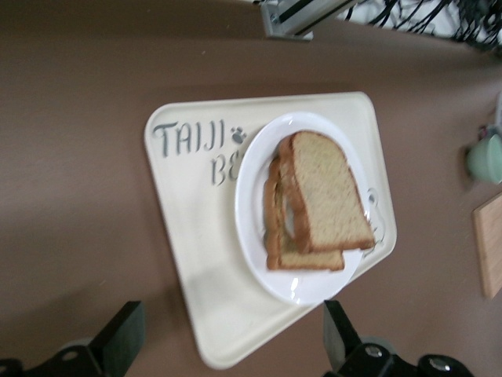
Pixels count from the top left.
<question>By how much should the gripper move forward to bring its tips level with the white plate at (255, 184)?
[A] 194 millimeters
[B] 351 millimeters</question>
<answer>A</answer>
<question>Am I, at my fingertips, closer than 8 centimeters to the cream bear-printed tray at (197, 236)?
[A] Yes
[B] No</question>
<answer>B</answer>
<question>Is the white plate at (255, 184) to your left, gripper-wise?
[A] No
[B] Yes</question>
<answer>A</answer>
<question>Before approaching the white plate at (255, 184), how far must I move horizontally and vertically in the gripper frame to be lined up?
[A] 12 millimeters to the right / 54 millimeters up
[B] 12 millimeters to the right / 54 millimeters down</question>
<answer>A</answer>
